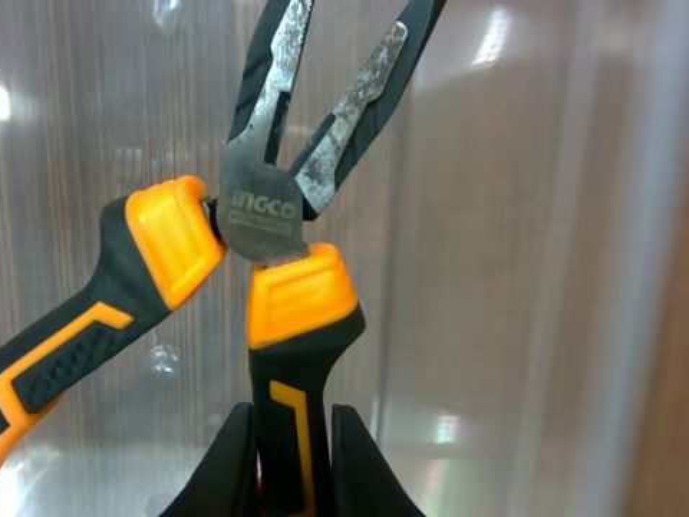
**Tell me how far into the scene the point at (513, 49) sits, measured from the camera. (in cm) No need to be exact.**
17 centimetres

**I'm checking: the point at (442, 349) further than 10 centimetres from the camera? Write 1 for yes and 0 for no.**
1

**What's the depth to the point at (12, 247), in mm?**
146 millimetres

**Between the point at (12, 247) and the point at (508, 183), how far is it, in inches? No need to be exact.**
7 inches

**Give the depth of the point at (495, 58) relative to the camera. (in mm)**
165 millimetres

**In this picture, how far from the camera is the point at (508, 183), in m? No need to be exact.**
0.17 metres

